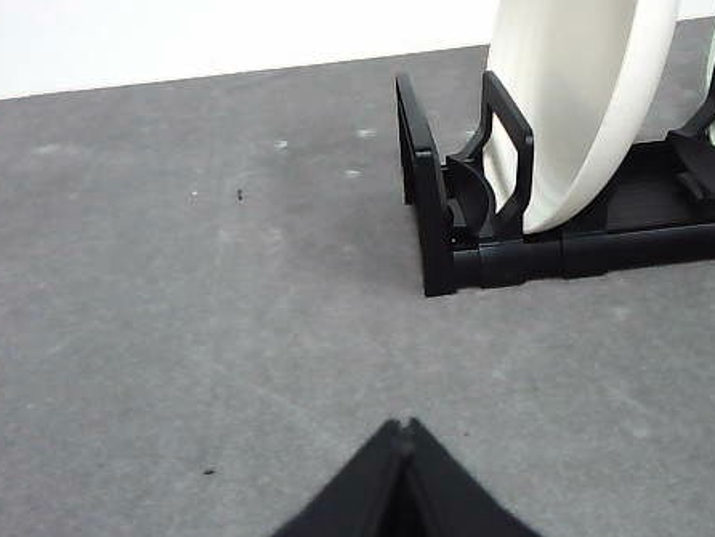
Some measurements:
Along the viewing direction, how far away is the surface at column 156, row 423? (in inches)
12.2 inches
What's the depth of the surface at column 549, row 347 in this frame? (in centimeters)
32.2 centimeters
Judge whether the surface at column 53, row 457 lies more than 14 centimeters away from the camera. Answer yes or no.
Yes
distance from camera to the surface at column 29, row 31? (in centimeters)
69.6 centimeters
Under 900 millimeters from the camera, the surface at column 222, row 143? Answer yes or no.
Yes
